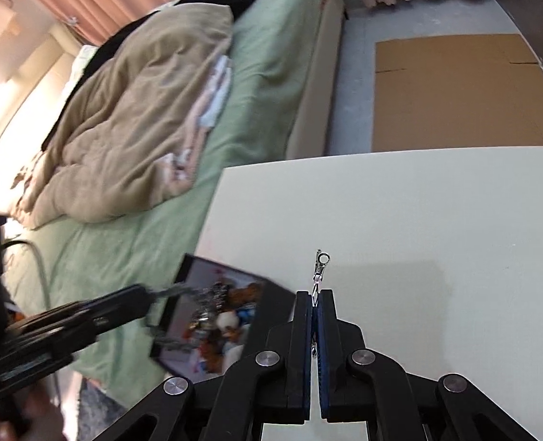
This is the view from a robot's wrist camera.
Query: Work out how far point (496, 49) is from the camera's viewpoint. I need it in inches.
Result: 29.9in
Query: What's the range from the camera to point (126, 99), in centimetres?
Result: 58.1cm
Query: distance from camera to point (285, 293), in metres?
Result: 0.255m
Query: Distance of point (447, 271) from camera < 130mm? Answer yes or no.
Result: no
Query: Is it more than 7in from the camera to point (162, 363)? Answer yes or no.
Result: yes
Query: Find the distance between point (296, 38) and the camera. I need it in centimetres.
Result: 68.0cm
